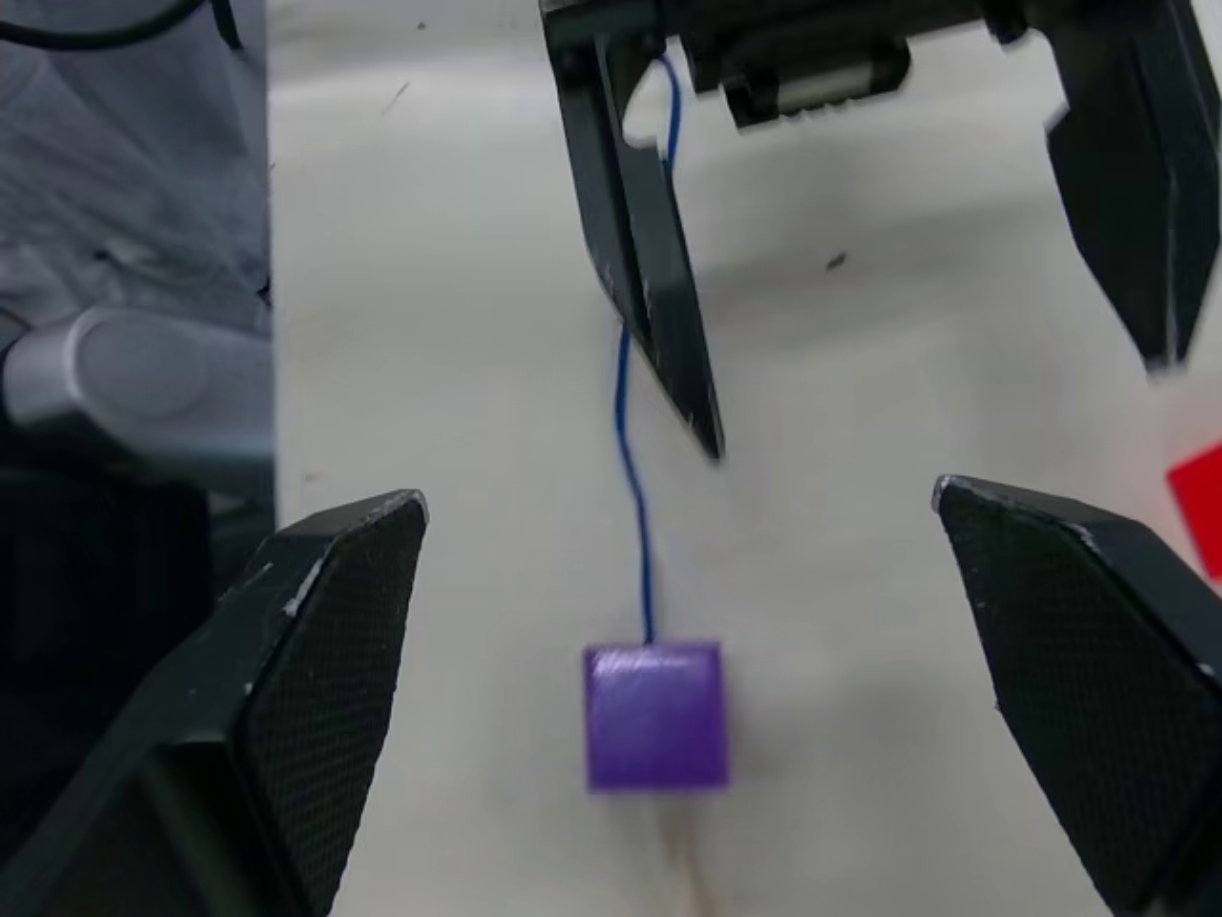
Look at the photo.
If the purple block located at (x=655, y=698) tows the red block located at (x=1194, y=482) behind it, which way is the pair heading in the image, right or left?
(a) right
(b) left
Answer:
b
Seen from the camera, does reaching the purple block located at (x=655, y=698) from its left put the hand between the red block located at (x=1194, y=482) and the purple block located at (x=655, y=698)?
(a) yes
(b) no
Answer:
b
